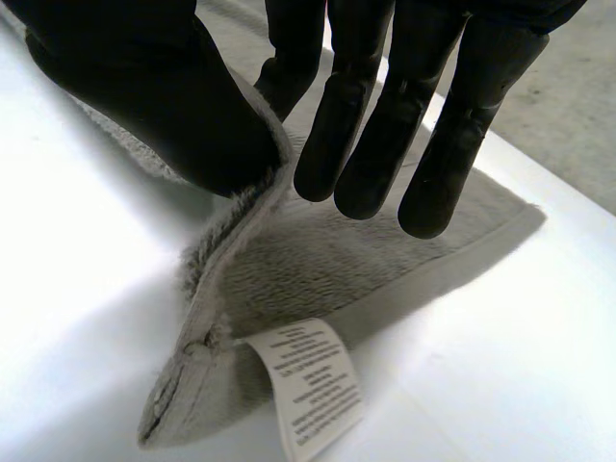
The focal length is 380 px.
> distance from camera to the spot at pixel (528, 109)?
about 56.5 centimetres
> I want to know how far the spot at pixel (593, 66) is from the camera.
about 50.6 centimetres
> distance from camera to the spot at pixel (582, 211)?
about 48.8 centimetres
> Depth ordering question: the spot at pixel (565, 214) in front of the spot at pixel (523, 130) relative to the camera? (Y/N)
Y
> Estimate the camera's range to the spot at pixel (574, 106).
about 52.9 centimetres
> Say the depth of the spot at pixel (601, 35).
about 49.3 centimetres
